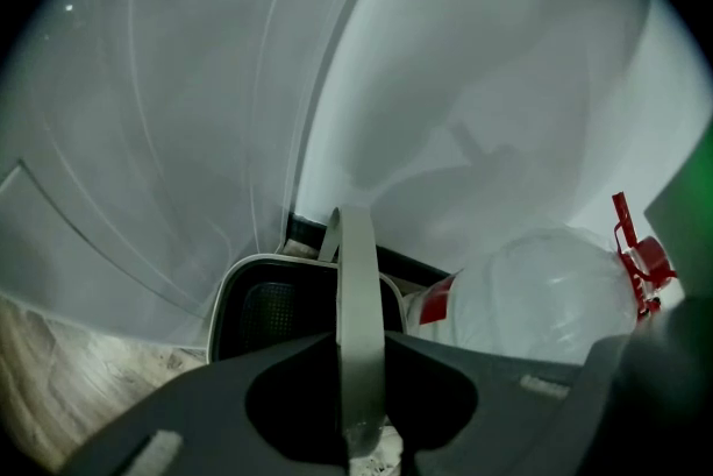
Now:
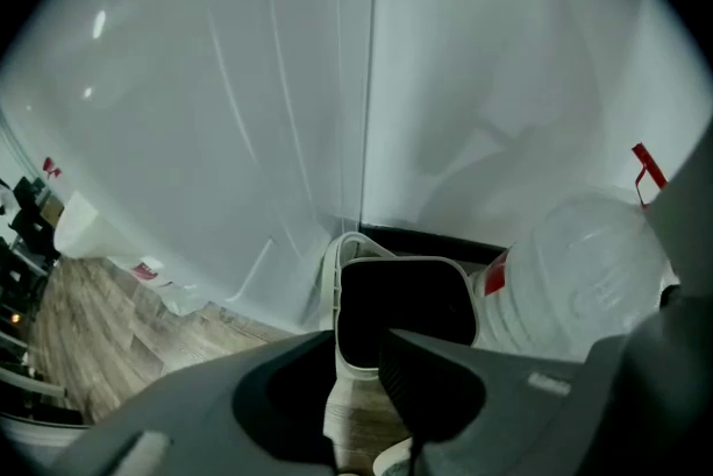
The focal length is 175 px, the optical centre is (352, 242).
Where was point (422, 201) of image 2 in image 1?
[366, 204]
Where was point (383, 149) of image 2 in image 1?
[331, 128]
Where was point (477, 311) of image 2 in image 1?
hidden
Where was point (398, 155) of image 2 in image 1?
[348, 140]
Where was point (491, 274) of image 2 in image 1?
[430, 300]
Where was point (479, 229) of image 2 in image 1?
[423, 248]
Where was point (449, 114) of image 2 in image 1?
[419, 106]
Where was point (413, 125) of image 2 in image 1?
[374, 107]
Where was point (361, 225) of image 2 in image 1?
[292, 216]
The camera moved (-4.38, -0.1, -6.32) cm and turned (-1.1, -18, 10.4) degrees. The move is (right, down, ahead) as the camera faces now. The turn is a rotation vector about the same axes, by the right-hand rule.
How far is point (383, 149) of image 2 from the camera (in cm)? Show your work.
Same point in image 1: (331, 128)
Lens distortion: too large to triangulate
Depth by eye ~ 29.0 cm
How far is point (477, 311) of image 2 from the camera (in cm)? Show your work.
Same point in image 1: hidden, so can't triangulate
Depth by eye ~ 25.5 cm
